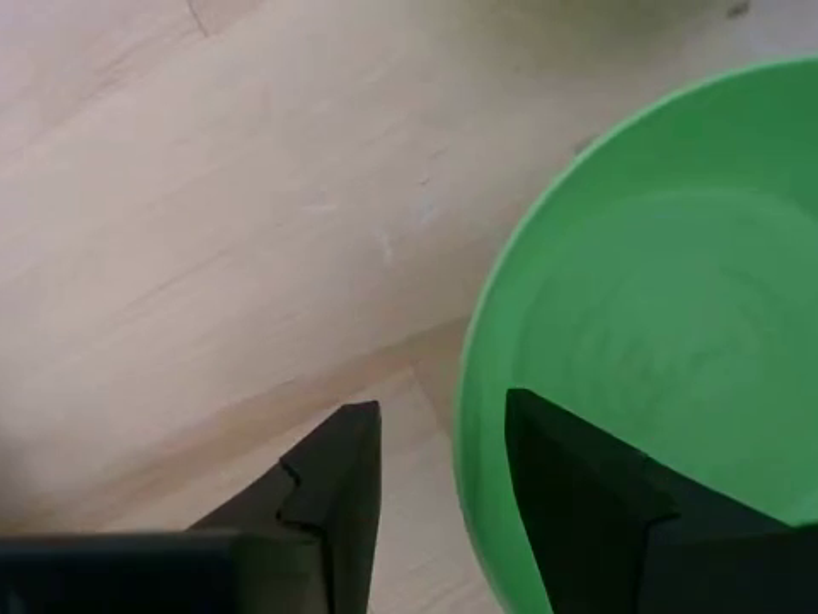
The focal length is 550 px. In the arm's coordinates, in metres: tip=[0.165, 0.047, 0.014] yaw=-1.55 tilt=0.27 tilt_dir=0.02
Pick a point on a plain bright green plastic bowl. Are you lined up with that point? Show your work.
Plain bright green plastic bowl: pixel (701, 307)
Going straight down, the gripper lands at: (426, 377)
Error right in the picture ≈ 0.064 m
Error up in the picture ≈ 0.018 m
Picture right, in the arm's axes = (cos(yaw), sin(yaw)) = (cos(-1.55), sin(-1.55)) = (0.021, -1.000)
Picture up, in the arm's axes = (-sin(yaw), cos(yaw)) = (1.000, 0.021)
Move = error right × picture right + error up × picture up = 0.064 × (0.021, -1.000) + 0.018 × (1.000, 0.021) = (0.019, -0.064) m
Target = tip + move = (0.165, 0.047) + (0.019, -0.064) = (0.184, -0.017) m
Distance to move = √(0.019² + (-0.064)²) = 0.067 m
Lined up (within 0.02 m)? 0.067 ≥ 0.02, so no
